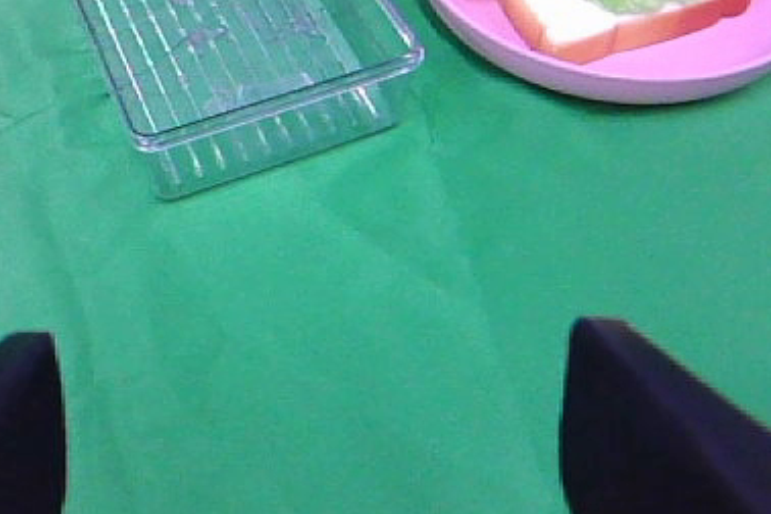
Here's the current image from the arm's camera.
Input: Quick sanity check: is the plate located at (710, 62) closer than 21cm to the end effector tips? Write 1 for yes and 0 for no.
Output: 0
